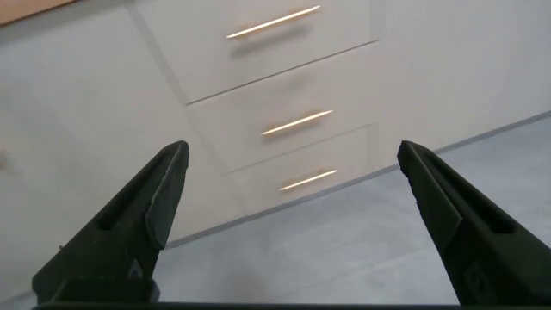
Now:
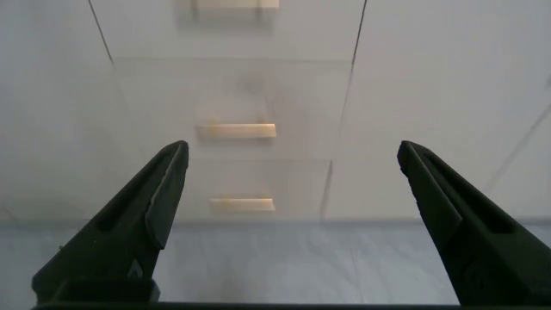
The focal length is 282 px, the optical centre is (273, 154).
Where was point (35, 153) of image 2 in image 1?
hidden
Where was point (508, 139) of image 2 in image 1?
[511, 53]
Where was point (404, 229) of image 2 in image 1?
[441, 156]
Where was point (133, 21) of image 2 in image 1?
[204, 69]
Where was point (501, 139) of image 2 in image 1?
[505, 55]
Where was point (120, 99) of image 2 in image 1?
[200, 133]
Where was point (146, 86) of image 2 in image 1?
[219, 116]
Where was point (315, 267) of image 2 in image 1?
[382, 211]
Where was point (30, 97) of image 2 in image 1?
[131, 157]
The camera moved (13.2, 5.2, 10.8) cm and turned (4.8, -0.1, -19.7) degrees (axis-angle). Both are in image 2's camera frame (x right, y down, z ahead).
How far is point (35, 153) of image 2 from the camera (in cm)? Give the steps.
Match in image 1: hidden, so can't triangulate
Depth by eye ≈ 57.5 cm
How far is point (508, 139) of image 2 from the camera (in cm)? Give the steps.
Match in image 1: (511, 53)
Lens distortion: small
Without the rotation = (511, 53) rotated by (-4.8, 0.1, 19.7) degrees = (524, 162)
Parallax in y = 162 - 139 = 23 px
Pixels from centre = 162 - 154 = 8 px
Depth = (focal length × move down - pixels from centre × move ahead) / parallax = (282 × 5.2 - 8 × 10.8) / 23 = (1466.4 - 86.4) / 23 = 1380 / 23 = 60.0 cm
